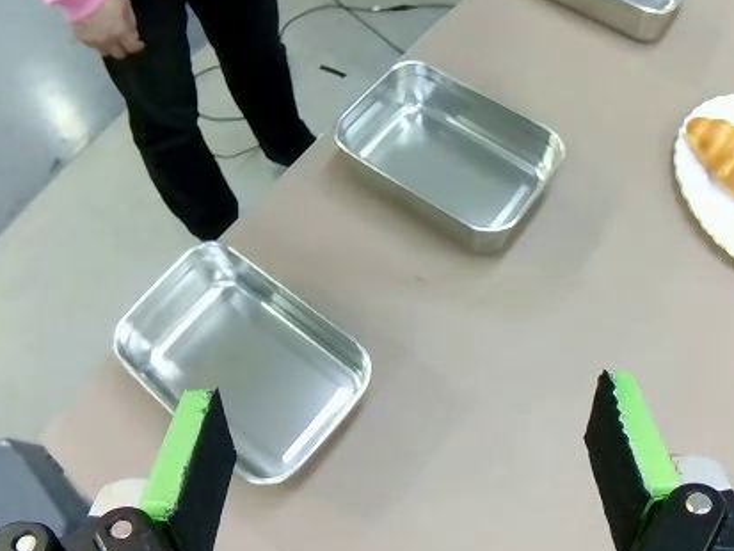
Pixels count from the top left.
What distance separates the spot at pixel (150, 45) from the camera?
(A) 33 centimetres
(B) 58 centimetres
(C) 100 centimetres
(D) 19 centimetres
(C)
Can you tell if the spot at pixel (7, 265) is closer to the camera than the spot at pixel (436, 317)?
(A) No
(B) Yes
(A)
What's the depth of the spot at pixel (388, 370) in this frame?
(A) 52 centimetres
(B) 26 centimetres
(A)
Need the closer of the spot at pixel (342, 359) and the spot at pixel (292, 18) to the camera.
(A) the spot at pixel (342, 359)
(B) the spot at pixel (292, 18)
(A)
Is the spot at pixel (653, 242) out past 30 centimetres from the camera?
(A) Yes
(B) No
(A)
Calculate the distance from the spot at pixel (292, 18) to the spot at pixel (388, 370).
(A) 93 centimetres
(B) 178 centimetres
(B)
